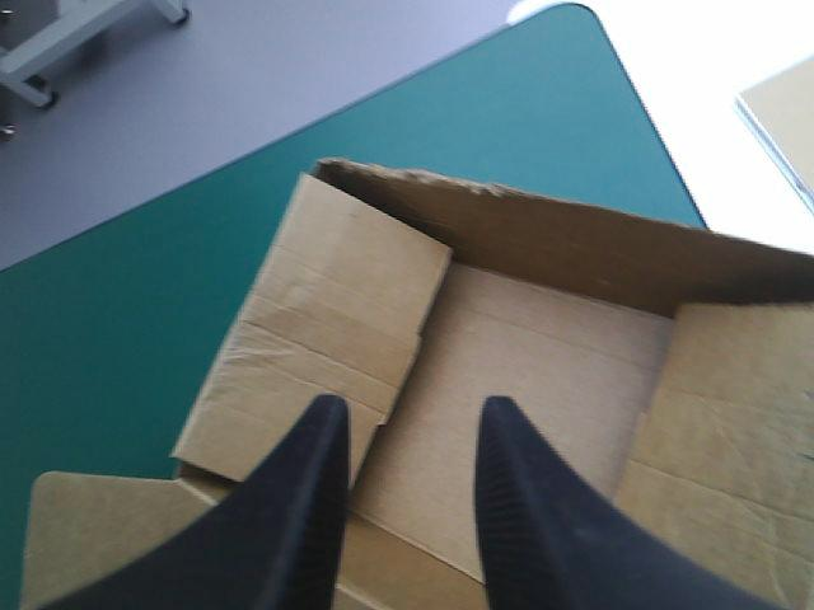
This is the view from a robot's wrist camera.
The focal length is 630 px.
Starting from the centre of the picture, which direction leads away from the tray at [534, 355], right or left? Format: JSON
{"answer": "left"}
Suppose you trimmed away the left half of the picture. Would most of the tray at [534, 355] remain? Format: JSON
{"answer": "yes"}
